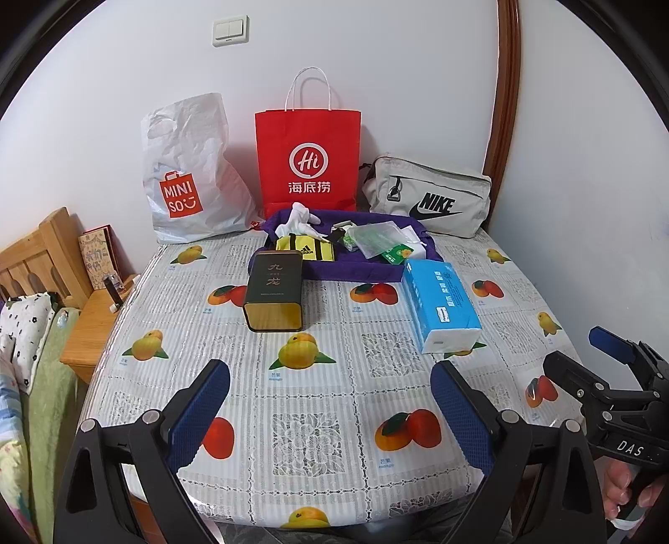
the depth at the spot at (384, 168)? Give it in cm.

It's 58cm away.

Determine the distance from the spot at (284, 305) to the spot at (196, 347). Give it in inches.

Around 6in, point to point.

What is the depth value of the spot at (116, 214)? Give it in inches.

Maybe 23in.

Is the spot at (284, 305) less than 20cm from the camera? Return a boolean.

false

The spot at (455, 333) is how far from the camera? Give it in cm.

Approximately 32cm.

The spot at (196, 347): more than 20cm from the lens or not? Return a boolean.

true

